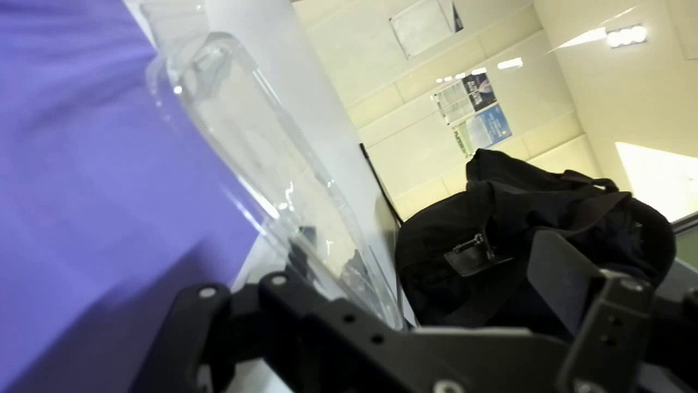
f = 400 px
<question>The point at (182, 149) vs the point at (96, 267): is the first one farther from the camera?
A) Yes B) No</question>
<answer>A)</answer>
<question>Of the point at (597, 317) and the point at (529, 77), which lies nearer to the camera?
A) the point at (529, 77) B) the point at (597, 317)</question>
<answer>B)</answer>
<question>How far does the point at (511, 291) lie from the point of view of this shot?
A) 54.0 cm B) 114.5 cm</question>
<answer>A)</answer>
